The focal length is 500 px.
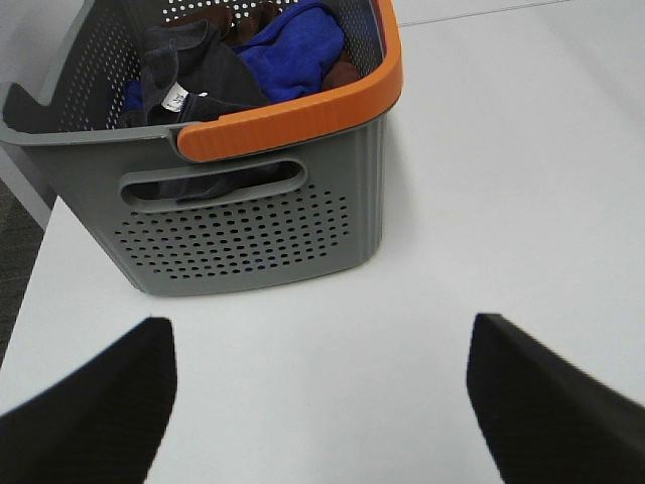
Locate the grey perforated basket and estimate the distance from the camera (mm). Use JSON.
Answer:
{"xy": [243, 237], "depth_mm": 374}

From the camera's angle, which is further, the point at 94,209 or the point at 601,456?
the point at 94,209

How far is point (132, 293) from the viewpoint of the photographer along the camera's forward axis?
0.448m

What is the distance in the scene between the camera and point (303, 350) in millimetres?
396

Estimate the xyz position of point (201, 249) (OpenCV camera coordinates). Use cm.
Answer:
(-9.1, 2.3, 38.0)

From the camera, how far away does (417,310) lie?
0.409 meters

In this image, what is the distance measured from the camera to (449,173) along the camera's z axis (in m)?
0.506

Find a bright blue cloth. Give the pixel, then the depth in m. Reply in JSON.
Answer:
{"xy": [293, 45], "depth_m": 0.529}

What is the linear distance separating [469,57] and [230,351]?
470 millimetres

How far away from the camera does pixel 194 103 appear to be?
15.04 inches

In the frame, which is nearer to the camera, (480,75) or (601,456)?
(601,456)

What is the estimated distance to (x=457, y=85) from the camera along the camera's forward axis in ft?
1.977

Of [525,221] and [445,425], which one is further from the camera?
[525,221]

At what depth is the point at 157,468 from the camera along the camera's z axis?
0.349m

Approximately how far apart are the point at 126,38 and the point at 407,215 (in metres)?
0.365

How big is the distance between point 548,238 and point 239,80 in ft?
1.073

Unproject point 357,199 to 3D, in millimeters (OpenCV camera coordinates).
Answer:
(27, -15, 369)

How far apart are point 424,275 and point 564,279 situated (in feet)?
0.369

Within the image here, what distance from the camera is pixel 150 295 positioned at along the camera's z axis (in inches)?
17.49
